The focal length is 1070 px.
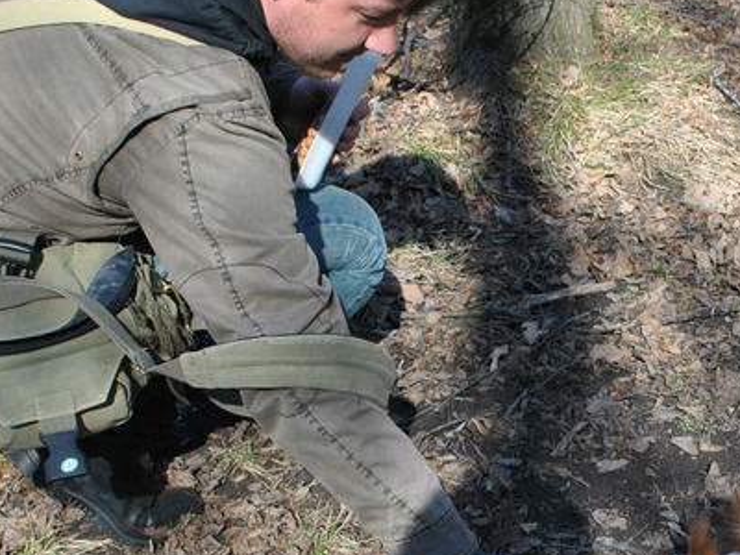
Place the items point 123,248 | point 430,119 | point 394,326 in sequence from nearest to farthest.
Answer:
1. point 123,248
2. point 394,326
3. point 430,119

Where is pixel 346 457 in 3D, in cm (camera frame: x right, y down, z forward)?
(-4, 37, 224)

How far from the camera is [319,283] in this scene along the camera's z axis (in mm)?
2182

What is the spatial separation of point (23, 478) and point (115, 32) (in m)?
1.55

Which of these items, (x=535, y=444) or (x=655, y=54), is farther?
(x=655, y=54)

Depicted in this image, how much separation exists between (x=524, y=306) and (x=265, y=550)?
49.8 inches

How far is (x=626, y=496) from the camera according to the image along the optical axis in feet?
9.81

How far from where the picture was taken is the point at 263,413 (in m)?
2.20

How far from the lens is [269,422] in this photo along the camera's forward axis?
7.28 ft

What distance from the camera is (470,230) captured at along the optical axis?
13.3ft

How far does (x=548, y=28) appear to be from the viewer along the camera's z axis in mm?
4665

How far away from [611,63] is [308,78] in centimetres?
215

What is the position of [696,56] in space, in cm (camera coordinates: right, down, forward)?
(156, -106, 495)

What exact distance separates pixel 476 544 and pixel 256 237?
878mm

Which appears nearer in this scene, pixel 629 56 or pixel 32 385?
pixel 32 385

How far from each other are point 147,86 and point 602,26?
11.2 ft

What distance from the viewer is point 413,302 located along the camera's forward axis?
3.76 meters

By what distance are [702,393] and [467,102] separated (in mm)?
1894

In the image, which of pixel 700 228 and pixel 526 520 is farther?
pixel 700 228

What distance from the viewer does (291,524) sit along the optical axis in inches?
119

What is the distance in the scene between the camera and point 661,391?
329 centimetres

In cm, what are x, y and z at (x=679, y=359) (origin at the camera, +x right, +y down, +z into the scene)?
(101, 27, 340)

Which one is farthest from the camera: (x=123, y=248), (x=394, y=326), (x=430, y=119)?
(x=430, y=119)
